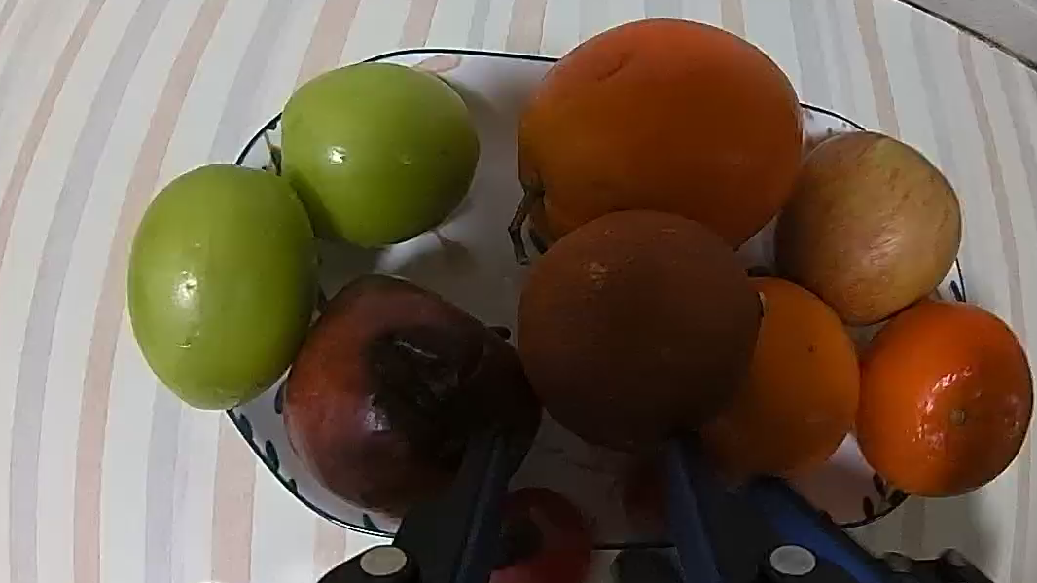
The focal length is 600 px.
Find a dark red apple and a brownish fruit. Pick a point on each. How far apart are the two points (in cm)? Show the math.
Dark red apple: pixel (395, 379), depth ≈ 12.1 cm
Brownish fruit: pixel (638, 312), depth ≈ 11.5 cm
Offset in the image plane ≈ 5.2 cm
Depth offset = 12.1 − 11.5 = 0.6 cm
Distance = √(offset in the image plane² + depth offset²) = √(5.2² + 0.6²) = 5.2 cm
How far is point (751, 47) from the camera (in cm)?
15.7
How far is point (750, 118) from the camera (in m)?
0.148
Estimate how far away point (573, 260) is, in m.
0.122
